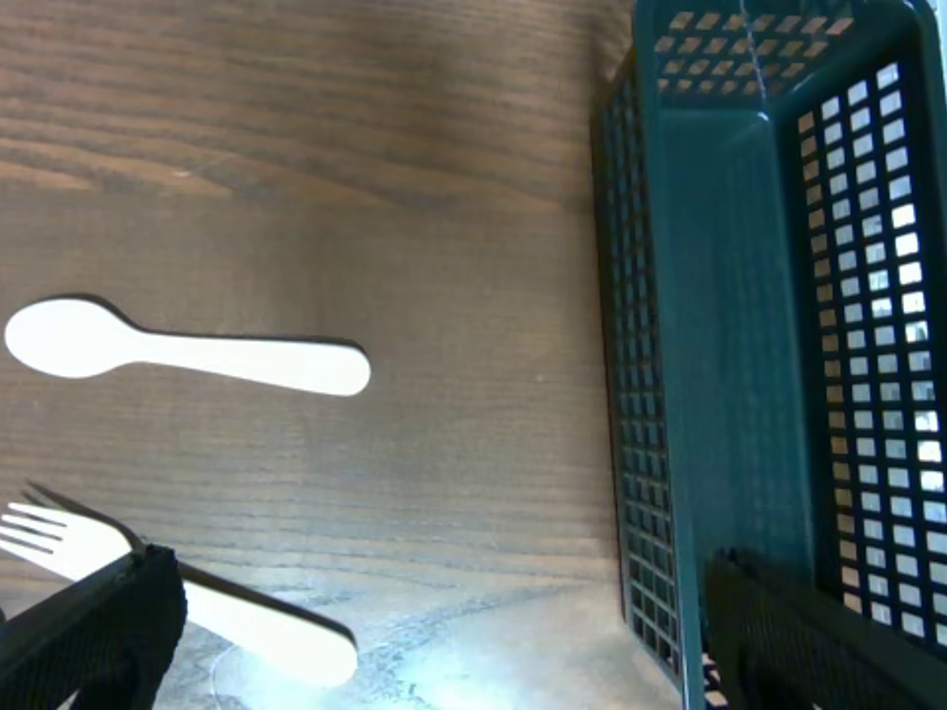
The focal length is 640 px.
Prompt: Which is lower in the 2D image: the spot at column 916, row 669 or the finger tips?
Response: the spot at column 916, row 669

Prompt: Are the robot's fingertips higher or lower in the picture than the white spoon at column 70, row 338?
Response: lower

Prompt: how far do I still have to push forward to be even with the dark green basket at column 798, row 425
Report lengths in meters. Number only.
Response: 0.204

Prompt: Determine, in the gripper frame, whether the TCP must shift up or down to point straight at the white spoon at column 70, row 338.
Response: down

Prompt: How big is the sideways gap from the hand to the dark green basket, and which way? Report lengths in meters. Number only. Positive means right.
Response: +0.183

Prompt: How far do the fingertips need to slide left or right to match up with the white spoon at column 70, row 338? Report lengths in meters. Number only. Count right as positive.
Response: -0.163

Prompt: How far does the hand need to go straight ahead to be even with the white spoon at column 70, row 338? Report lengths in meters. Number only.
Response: 0.187

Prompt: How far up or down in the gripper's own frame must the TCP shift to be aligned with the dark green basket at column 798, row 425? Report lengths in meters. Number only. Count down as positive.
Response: +0.101

